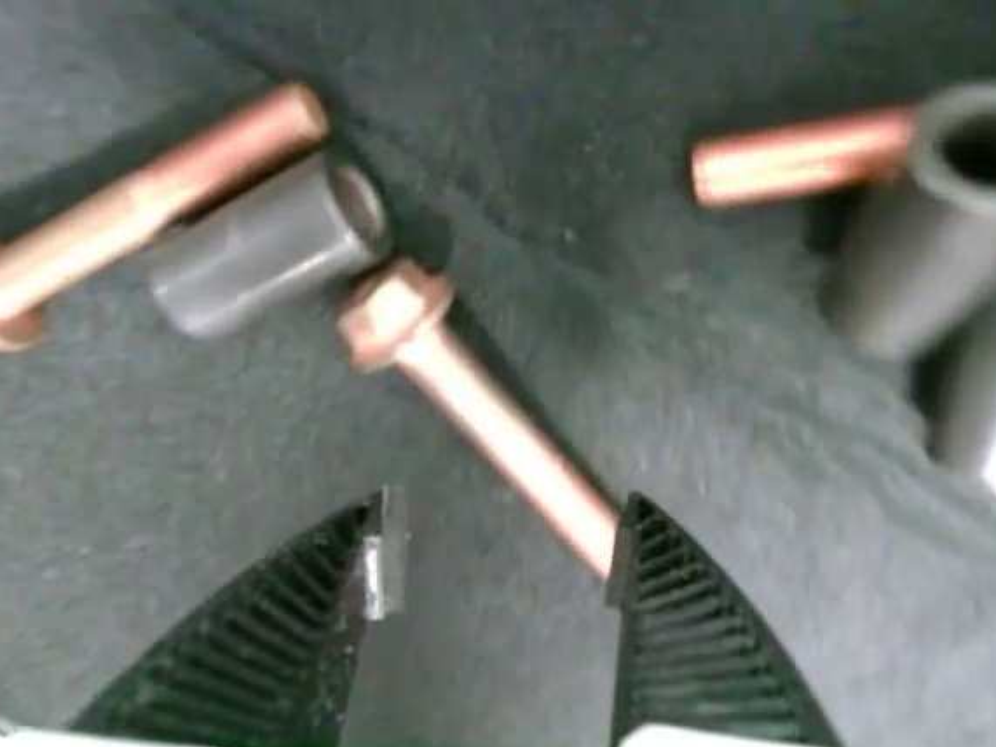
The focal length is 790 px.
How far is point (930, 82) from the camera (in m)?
0.103
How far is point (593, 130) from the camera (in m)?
0.114
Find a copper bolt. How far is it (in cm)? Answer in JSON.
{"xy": [478, 411], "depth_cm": 13.1}
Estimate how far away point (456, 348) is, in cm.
12.9
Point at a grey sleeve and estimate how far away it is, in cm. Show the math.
Pixel: (266, 250)
Edges: (154, 303), (377, 191)
Apparent size = √((377 - 154)² + (303 - 191)²) = 250 px
True size ≈ 3.9 cm
Depth = focal length × true size / apparent size = 790 × 3.9 / 250 = 12.3 cm
